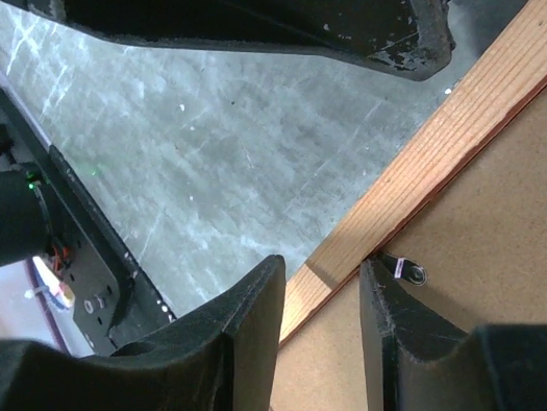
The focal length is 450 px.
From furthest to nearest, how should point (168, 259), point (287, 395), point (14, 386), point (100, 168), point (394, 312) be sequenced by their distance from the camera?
1. point (100, 168)
2. point (168, 259)
3. point (287, 395)
4. point (394, 312)
5. point (14, 386)

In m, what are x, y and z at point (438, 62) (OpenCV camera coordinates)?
(0.037, -0.032, 0.098)

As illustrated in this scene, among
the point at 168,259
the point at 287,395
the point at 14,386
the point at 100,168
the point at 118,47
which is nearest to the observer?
the point at 14,386

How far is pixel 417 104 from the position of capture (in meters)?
0.134

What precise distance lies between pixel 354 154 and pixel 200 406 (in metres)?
0.110

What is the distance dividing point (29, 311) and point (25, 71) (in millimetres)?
244

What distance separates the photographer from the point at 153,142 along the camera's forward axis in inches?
9.65

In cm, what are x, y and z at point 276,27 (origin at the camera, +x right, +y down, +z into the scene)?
(0.1, -3.8, 9.7)

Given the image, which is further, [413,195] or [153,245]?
[153,245]

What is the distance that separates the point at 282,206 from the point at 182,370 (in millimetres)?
134

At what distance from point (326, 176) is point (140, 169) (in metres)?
0.133

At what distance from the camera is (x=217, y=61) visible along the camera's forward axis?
19.4 cm

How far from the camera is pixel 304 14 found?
3.64 inches

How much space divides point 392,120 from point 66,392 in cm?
12.4

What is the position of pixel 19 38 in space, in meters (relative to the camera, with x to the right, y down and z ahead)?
(-0.169, -0.112, 0.330)

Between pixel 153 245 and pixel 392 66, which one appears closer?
pixel 392 66

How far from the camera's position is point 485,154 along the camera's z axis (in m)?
0.114

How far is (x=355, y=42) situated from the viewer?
97 mm

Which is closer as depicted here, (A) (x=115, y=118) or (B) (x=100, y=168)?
(A) (x=115, y=118)

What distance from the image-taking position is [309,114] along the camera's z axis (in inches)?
6.53

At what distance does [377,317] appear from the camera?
9.0cm

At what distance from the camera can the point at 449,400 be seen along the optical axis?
0.040 m
